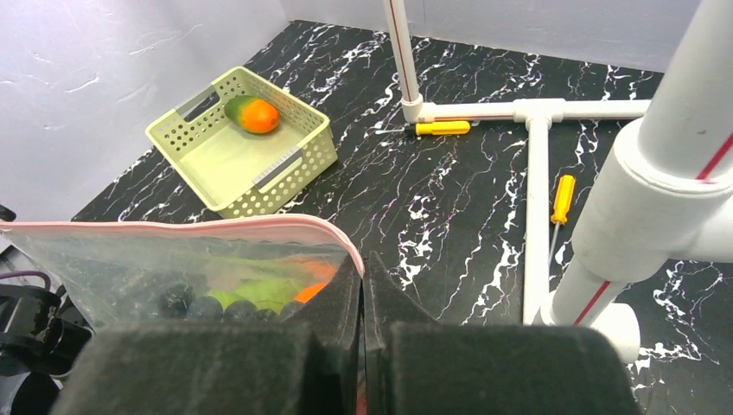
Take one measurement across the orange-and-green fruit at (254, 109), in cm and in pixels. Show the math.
True span ≈ 5.9 cm
Edges: (243, 127), (261, 99)
Span in the image = √((261 - 243)² + (127 - 99)²) = 33 px
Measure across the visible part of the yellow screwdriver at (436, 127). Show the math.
True span ≈ 12.2 cm
Edges: (394, 129), (470, 127)
Span in the image = √((470 - 394)² + (129 - 127)²) = 76 px
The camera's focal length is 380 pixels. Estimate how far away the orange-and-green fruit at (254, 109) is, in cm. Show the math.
Depth = focal length × true span / span in the image = 380 × 5.9 / 33 = 67.9 cm
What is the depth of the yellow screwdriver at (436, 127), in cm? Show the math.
Depth = focal length × true span / span in the image = 380 × 12.2 / 76 = 61.0 cm
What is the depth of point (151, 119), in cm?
77.4
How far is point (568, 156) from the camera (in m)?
0.511
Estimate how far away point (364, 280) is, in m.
0.115
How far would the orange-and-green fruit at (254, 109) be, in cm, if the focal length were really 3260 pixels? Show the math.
Depth = focal length × true span / span in the image = 3260 × 5.9 / 33 = 582.8 cm
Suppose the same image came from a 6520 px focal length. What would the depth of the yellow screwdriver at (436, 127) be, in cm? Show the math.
Depth = focal length × true span / span in the image = 6520 × 12.2 / 76 = 1046.6 cm
